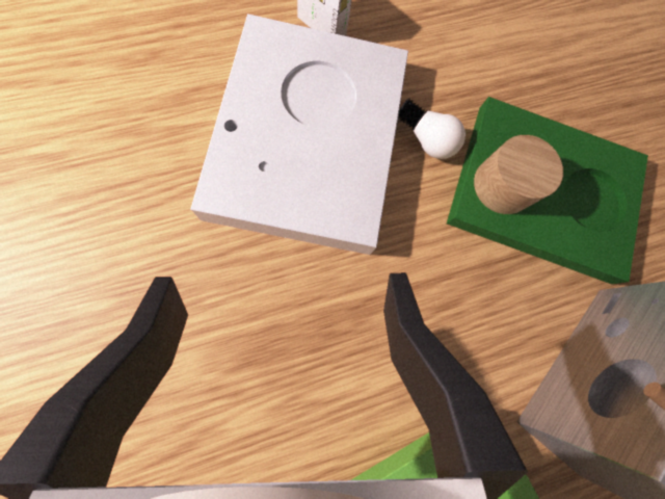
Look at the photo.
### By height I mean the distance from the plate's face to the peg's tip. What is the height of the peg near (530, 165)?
0.03 metres.

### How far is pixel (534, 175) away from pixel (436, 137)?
0.07 metres.

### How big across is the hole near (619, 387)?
0.04 metres.

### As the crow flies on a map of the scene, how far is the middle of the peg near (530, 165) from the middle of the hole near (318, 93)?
0.14 metres.

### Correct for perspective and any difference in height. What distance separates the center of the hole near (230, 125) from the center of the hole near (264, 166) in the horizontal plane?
0.04 metres.

